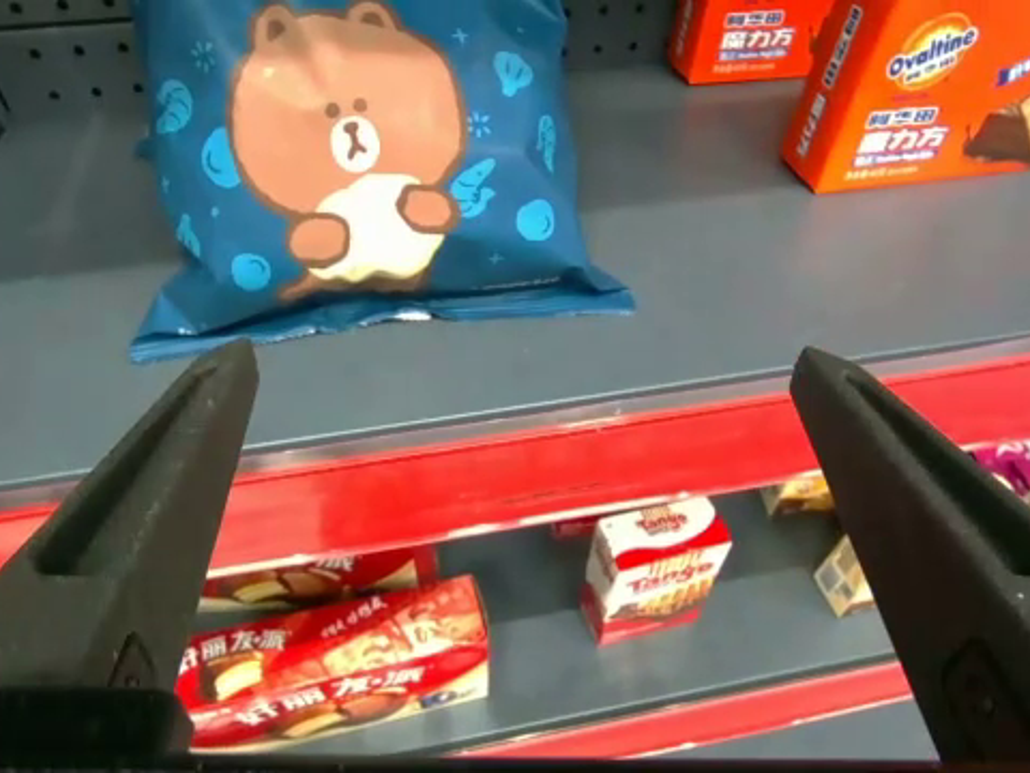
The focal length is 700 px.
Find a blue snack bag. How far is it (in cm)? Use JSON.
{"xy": [361, 149], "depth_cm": 25.1}
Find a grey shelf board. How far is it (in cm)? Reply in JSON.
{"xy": [900, 271], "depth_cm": 34.0}
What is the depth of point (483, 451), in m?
0.28
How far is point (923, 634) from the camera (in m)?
0.09
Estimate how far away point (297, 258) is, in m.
0.26
